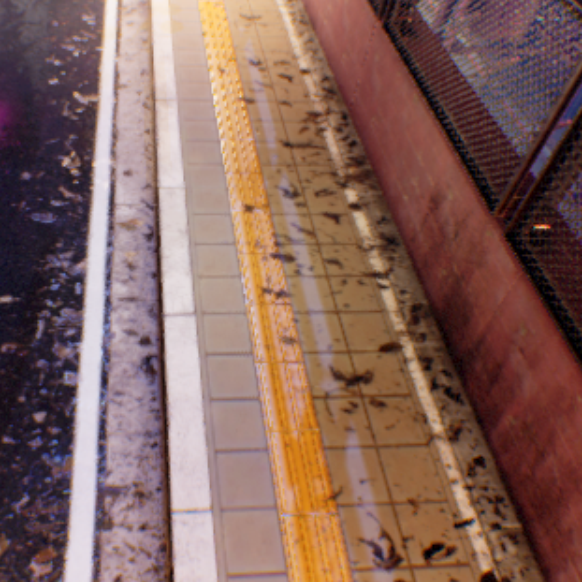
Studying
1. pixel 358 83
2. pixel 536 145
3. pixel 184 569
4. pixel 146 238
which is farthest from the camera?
pixel 358 83

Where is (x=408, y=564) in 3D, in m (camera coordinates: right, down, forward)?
(0.60, 1.46, 3.48)

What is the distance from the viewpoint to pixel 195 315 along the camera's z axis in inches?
167

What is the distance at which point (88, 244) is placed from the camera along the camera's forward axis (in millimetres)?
4765

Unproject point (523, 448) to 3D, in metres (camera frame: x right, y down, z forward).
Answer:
(1.25, 0.86, 3.68)

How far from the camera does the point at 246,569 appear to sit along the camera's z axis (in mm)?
3261

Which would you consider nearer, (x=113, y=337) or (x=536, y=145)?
(x=536, y=145)

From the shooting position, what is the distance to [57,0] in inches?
290

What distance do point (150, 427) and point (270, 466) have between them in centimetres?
82

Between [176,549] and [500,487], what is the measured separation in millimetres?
1934

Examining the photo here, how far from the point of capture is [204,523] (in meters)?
3.36

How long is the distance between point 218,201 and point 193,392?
73.7 inches

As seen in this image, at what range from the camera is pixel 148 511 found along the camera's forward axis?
3515 millimetres

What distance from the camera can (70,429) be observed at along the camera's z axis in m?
3.74

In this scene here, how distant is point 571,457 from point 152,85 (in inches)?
207

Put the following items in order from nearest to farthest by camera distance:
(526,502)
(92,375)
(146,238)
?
(526,502) < (92,375) < (146,238)

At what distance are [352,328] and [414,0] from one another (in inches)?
100

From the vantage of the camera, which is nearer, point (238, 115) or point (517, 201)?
point (517, 201)

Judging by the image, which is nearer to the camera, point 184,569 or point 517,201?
point 184,569

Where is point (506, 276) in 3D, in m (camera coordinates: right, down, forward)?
(1.21, -0.10, 3.77)

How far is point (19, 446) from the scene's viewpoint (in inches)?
141

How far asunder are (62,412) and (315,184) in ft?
9.70

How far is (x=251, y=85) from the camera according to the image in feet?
20.9
